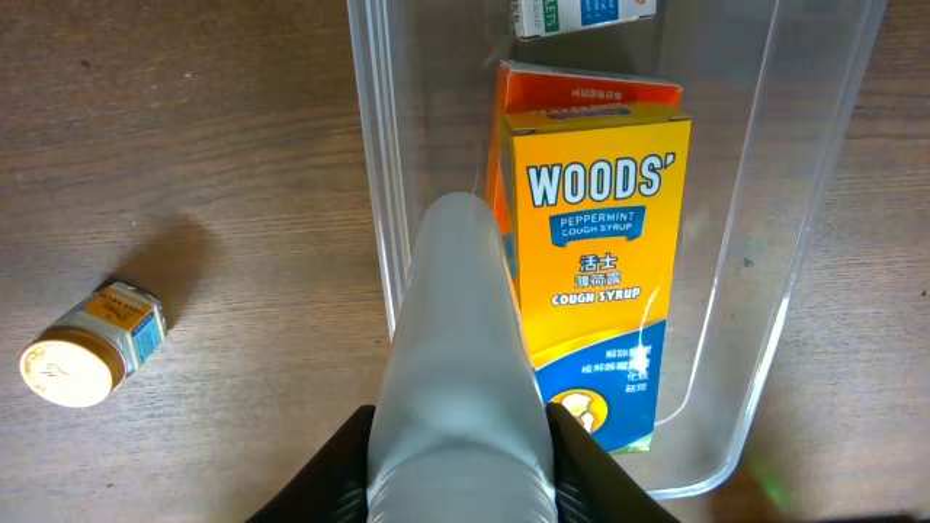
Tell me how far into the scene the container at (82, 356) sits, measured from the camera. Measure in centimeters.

21.0 cm

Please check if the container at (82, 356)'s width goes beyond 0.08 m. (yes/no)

no

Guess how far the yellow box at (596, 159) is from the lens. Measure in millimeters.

147 mm

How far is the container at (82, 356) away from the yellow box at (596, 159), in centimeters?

23.5 cm

